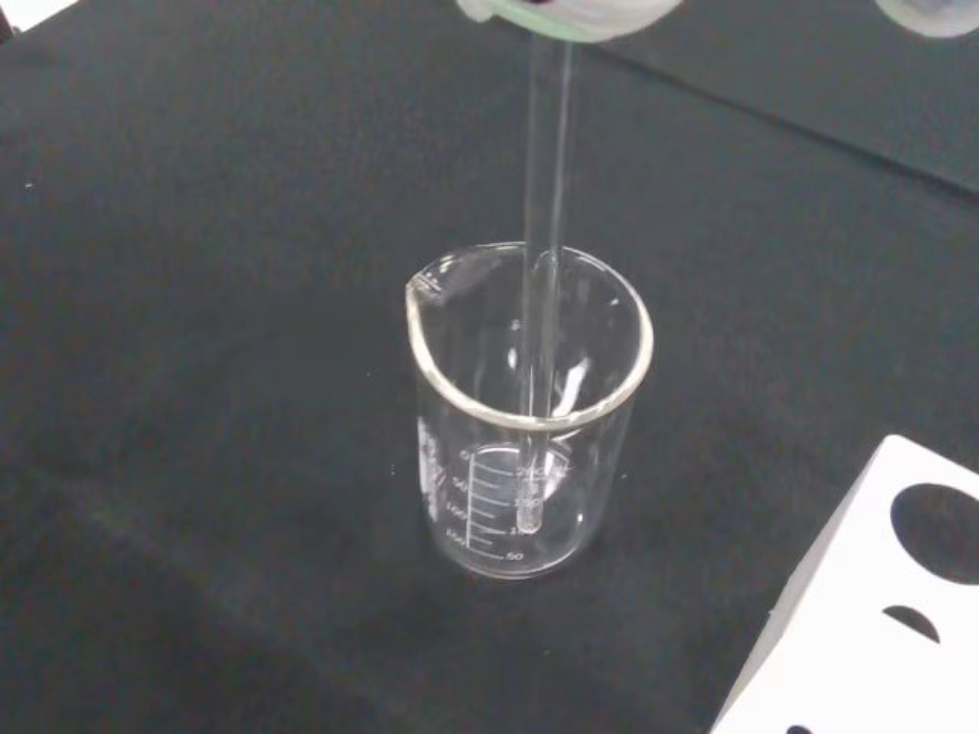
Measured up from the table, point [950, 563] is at 3.1 in.
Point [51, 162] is 0.0 in above the table.
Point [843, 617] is 3.3 in above the table.
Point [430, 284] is 3.5 in above the table.
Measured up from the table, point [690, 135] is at 0.0 in.
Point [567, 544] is 0.7 in above the table.
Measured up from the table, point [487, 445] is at 3.2 in.
